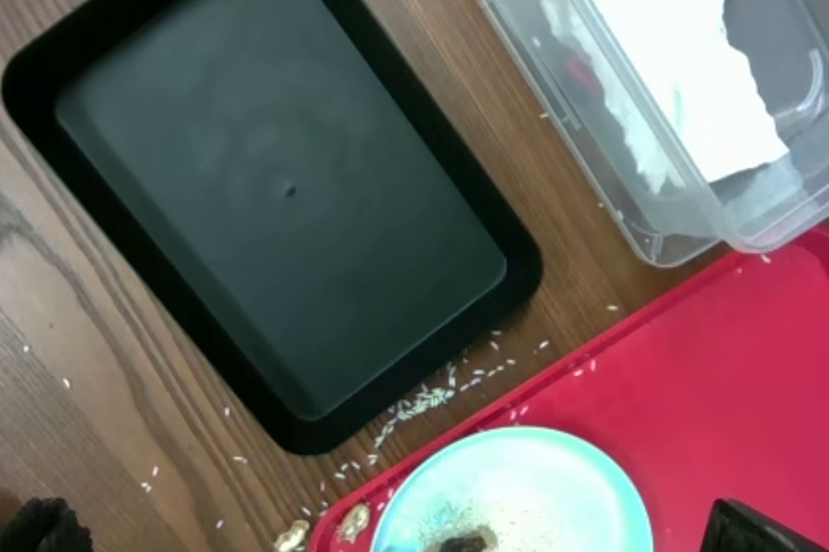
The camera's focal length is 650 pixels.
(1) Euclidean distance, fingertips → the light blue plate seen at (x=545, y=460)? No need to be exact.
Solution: 35 centimetres
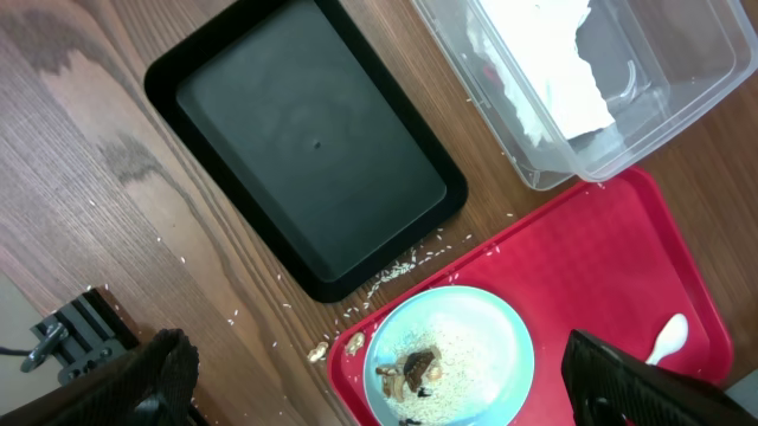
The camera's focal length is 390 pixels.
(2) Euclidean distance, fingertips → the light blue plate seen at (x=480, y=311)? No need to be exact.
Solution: 35 centimetres
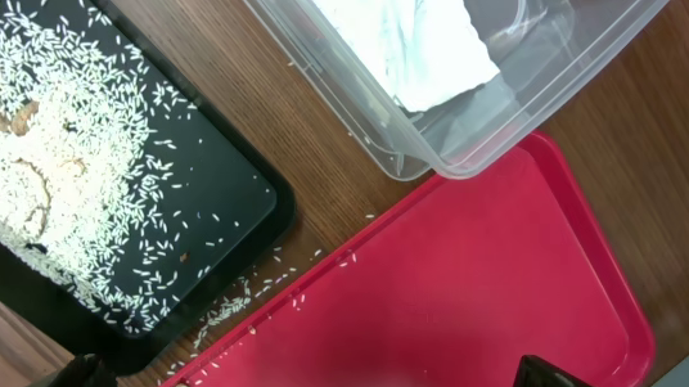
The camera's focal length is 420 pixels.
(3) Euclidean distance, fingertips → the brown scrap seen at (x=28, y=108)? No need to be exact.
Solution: 29 centimetres
